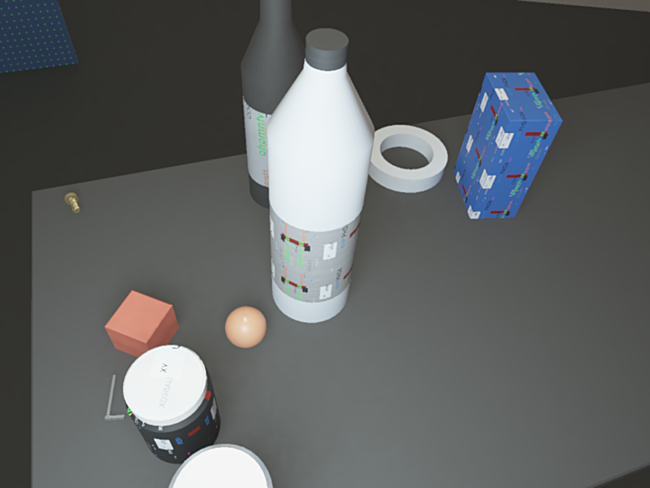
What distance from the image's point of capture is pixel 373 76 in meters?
2.305

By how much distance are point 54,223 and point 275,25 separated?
36.7cm

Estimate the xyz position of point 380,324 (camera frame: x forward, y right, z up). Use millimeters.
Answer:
(588, 62, -90)

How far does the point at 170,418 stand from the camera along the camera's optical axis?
40.4 centimetres

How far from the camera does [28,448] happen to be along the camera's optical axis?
1249 mm

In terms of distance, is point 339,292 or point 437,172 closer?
point 339,292

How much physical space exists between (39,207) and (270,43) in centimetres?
37.0

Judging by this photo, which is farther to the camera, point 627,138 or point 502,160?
point 627,138

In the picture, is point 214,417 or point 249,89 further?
point 249,89

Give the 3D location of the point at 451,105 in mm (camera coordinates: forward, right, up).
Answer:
(2207, 527, 578)

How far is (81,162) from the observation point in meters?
1.865

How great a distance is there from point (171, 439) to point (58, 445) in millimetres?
137

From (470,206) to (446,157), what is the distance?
87 millimetres

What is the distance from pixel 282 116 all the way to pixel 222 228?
283 millimetres

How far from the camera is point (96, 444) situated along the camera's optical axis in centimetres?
48.9

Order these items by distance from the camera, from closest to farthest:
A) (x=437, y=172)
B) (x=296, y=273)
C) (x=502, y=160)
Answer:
(x=296, y=273)
(x=502, y=160)
(x=437, y=172)

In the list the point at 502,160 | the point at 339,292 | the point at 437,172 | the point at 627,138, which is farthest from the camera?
the point at 627,138

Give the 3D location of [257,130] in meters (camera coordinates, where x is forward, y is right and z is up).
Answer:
(0.594, -0.075, 0.127)

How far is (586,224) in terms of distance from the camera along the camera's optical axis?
2.309 feet

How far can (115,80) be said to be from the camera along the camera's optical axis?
2.176m

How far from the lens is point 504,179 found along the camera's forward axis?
0.645 metres

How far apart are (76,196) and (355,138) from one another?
1.398 ft

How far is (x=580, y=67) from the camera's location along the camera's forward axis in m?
2.455
